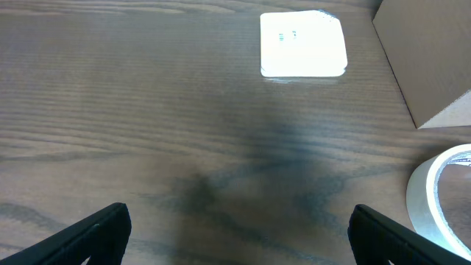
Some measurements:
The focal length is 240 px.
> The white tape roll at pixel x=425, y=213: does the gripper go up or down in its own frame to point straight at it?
down
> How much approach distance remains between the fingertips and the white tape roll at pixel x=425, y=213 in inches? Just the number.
1.7
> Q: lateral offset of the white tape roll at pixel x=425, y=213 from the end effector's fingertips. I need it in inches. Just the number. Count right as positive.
4.8
